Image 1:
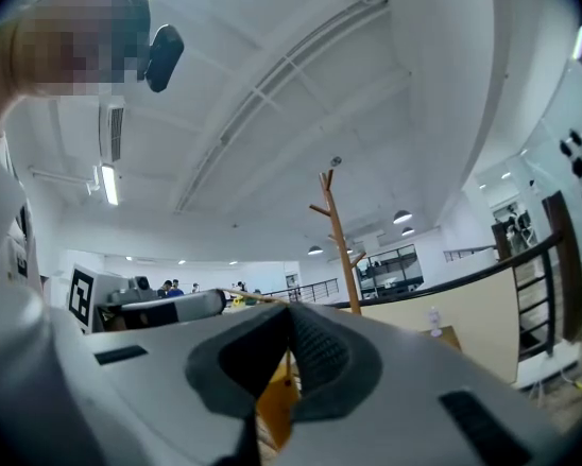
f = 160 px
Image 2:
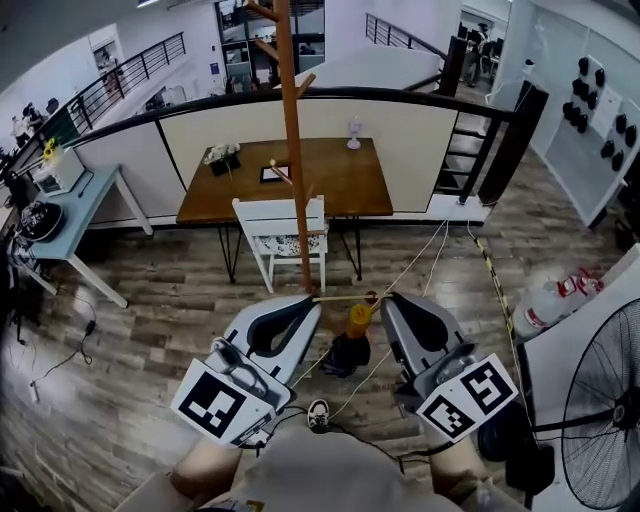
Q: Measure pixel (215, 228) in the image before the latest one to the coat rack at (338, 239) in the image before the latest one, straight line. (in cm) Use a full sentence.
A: The distance from pixel (215, 228) in the image before the latest one to the coat rack at (338, 239) in the image before the latest one is 454 cm.
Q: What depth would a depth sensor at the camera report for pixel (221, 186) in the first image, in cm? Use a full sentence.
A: The depth at pixel (221, 186) in the first image is 350 cm.
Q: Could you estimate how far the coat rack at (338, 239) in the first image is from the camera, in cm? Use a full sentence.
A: From the lens, the coat rack at (338, 239) in the first image is about 59 cm away.
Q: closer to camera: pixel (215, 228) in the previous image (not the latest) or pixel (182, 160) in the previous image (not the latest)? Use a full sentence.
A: Between pixel (215, 228) in the previous image (not the latest) and pixel (182, 160) in the previous image (not the latest), the one that comes first in depth is pixel (182, 160) in the previous image (not the latest).
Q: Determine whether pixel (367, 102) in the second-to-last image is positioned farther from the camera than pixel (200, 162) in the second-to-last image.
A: No
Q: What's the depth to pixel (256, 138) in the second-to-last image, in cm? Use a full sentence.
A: The z-distance from the camera to pixel (256, 138) in the second-to-last image is 246 cm.
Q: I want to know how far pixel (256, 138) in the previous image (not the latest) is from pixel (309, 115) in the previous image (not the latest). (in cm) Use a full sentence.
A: The vector from pixel (256, 138) in the previous image (not the latest) to pixel (309, 115) in the previous image (not the latest) has a length of 98 cm.
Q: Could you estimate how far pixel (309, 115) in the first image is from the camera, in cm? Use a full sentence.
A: The depth of pixel (309, 115) in the first image is 217 cm.
